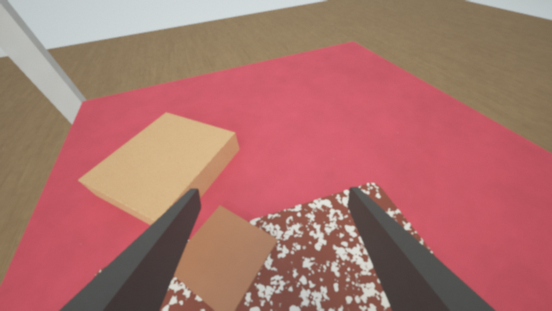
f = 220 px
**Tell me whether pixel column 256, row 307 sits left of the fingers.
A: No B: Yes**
B

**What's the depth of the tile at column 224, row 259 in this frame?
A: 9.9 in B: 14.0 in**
A

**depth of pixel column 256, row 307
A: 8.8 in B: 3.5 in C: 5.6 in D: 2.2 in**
A

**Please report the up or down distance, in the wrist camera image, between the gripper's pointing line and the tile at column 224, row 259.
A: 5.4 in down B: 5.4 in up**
A

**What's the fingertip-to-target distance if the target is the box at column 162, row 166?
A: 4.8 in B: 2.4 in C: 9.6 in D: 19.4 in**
C

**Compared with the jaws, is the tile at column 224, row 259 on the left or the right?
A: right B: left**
B

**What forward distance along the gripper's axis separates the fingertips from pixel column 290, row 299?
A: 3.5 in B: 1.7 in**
B

